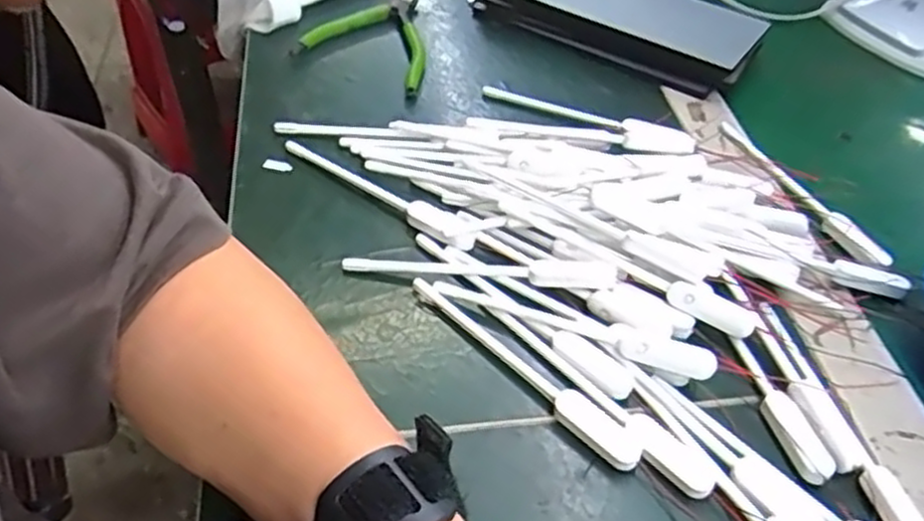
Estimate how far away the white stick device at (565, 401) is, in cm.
36.6
